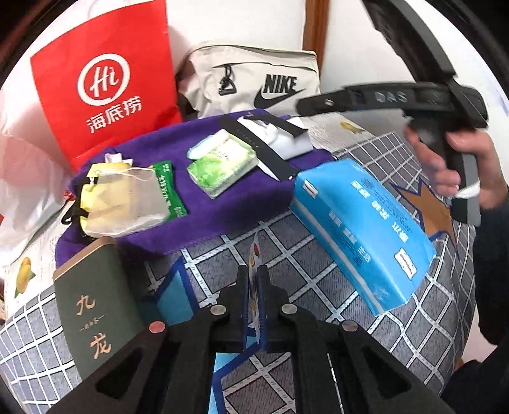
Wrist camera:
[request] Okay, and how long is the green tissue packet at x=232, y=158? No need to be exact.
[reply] 8 centimeters
